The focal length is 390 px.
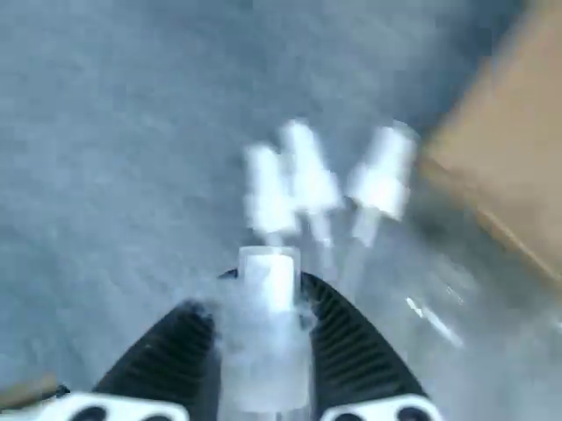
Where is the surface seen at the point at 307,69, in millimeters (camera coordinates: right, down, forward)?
(8, -71, 199)

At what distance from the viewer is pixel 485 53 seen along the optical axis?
19.1 cm

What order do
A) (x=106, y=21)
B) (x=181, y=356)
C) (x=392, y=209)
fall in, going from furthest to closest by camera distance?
(x=106, y=21), (x=392, y=209), (x=181, y=356)

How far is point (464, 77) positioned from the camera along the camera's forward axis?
0.192m

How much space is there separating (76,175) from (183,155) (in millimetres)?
60

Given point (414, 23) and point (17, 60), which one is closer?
point (414, 23)

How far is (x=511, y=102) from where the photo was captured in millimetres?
189

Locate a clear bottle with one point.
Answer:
(262, 352)

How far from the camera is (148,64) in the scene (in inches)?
8.12

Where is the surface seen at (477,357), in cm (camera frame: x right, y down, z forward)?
(9.4, 7.4, 20.2)

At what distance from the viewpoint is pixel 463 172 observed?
19.5cm

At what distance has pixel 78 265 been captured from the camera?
0.218 meters

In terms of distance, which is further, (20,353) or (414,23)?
(20,353)

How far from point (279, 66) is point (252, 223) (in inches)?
3.20

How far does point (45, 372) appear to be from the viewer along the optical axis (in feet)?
0.735

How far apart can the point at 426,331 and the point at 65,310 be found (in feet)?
0.641

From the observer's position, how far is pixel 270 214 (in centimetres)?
18.8

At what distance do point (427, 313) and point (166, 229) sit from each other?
143mm
